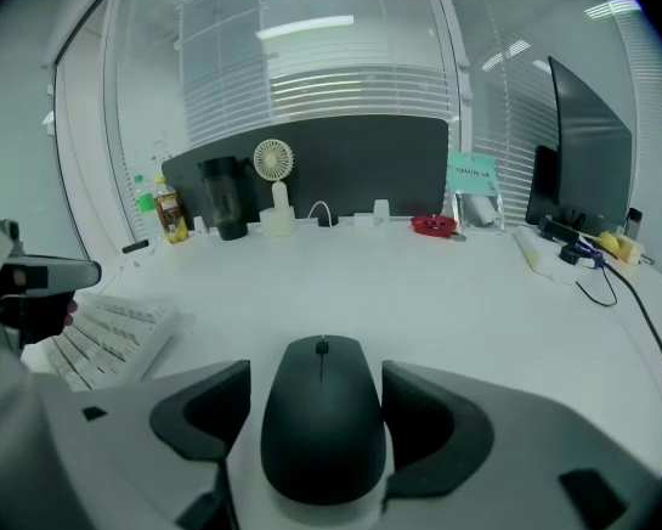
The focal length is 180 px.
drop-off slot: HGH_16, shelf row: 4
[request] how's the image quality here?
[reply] it's evenly lit but a bit soft, with a greenish tint and wide-angle distortion.
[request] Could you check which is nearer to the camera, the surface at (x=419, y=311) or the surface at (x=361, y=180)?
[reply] the surface at (x=419, y=311)
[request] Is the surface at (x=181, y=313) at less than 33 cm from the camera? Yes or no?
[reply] yes
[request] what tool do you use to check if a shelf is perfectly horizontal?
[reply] a spirit level
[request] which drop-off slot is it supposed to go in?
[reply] it should go in drop-off slot HGH_16.
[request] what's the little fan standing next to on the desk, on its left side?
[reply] a dark tumbler or cup
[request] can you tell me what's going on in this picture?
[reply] a gripper is reaching around a black computer mouse on a white desk, with a keyboard, a small fan, bottles and a monitor around it.
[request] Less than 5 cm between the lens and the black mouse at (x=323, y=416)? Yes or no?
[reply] no
